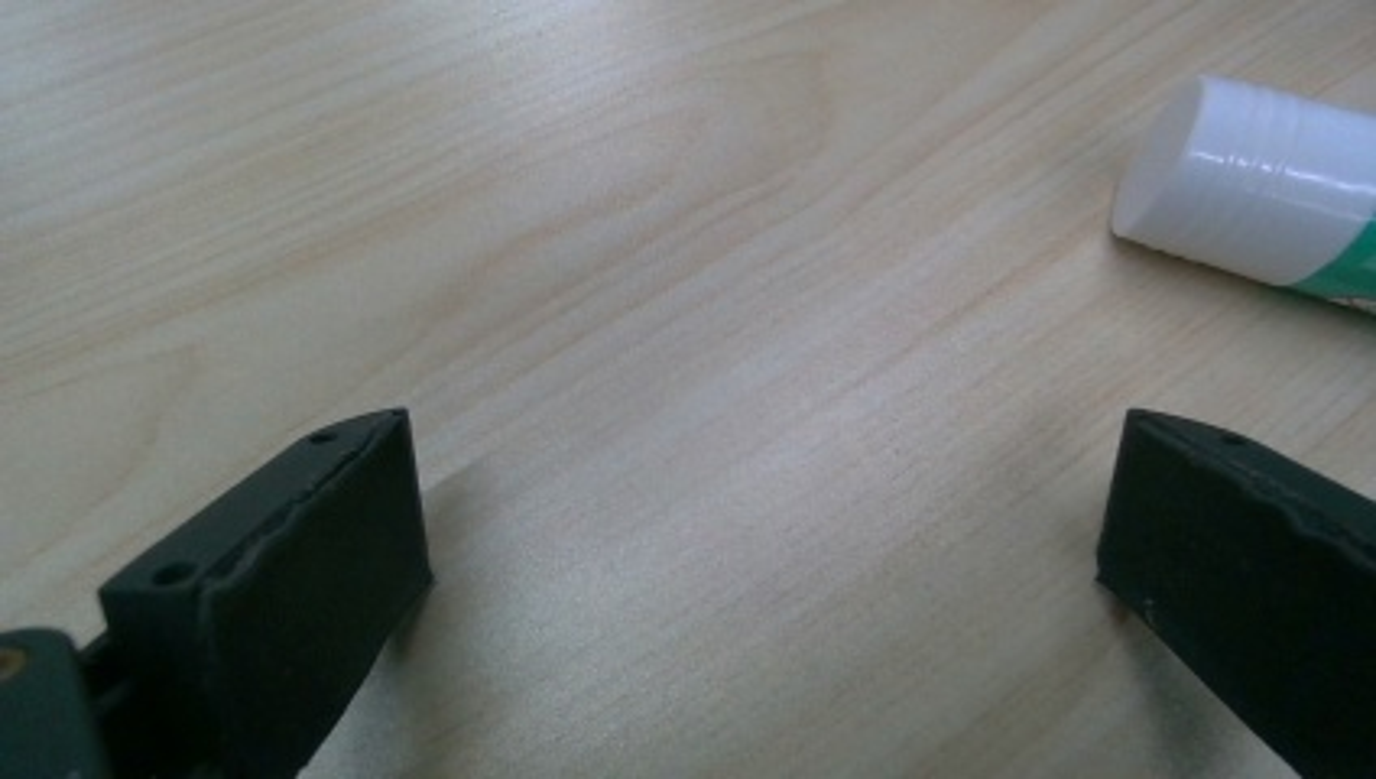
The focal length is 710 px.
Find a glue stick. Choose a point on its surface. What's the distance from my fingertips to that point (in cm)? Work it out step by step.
Where the fingertips would meet: pixel (752, 430), depth ~ 11.2 cm
Glue stick: pixel (1247, 183), depth ~ 10.1 cm
Ahead = object depth - fingertip depth = 10.1 - 11.2 = -1.1 cm
Right of the fingertips ~ 7.1 cm
Down from the fingertips ~ -3.6 cm
Straight-line distance = sqrt(ahead**2 + right**2 + down**2) = sqrt((-1.1)**2 + 7.1**2 + (-3.6)**2) = 8.0 cm
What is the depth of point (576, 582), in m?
0.094
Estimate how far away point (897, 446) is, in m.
0.104
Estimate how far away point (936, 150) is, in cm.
13.1
